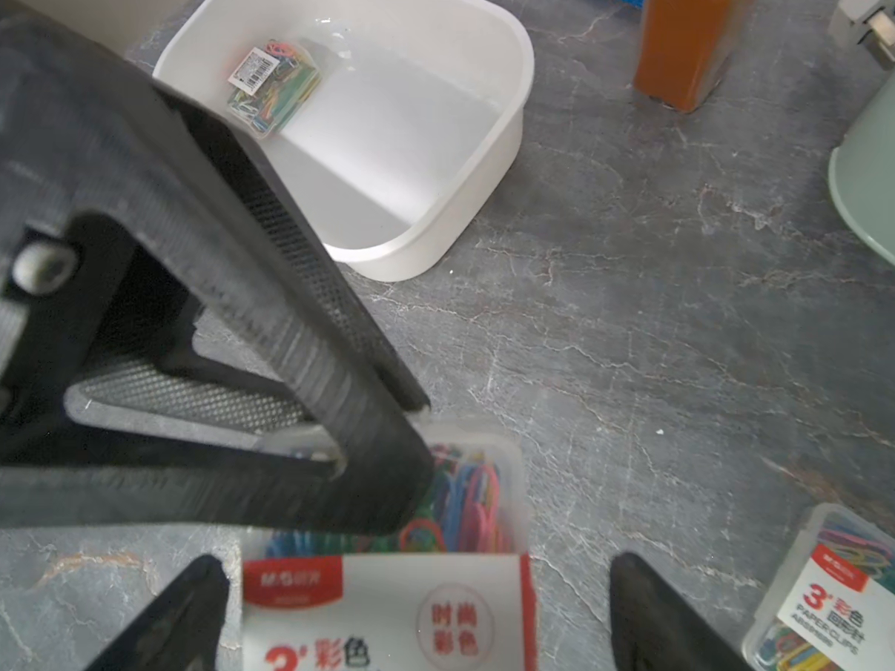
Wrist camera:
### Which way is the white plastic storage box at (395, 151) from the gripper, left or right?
left

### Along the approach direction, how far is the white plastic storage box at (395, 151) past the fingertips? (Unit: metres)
0.283

